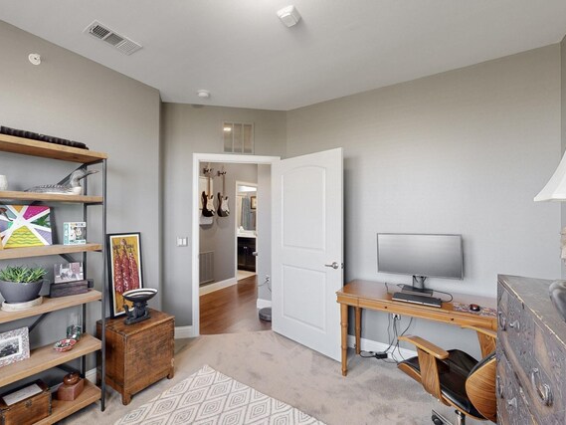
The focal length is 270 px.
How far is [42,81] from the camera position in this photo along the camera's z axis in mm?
2060

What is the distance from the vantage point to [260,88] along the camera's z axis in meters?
2.83

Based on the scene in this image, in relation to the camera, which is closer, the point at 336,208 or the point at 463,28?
the point at 463,28

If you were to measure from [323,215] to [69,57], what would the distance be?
253 cm

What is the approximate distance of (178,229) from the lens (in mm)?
3151

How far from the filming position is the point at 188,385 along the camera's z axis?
2249 millimetres

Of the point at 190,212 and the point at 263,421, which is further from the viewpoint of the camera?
the point at 190,212

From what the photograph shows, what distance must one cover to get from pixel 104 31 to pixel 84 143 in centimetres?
86

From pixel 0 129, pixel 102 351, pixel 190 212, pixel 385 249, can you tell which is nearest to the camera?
pixel 0 129

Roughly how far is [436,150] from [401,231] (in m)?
0.81

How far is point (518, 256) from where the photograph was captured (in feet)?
7.05

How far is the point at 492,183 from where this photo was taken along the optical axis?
88.5 inches

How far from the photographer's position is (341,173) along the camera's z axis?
262cm

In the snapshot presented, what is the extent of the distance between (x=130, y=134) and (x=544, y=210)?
141 inches

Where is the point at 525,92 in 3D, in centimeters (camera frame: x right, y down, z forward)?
(193, -96, 214)

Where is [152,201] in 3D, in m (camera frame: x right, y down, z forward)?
(-1.32, -0.11, 2.79)

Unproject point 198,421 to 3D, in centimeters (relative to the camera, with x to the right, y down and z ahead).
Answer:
(-58, 143, 187)

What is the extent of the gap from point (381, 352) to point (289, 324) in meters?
0.99

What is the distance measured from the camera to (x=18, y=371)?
162 centimetres

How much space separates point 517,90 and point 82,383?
4.03 metres

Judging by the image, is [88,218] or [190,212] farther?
[190,212]

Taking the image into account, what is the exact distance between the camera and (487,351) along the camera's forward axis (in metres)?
1.74

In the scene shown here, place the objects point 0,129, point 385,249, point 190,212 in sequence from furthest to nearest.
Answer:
point 190,212, point 385,249, point 0,129
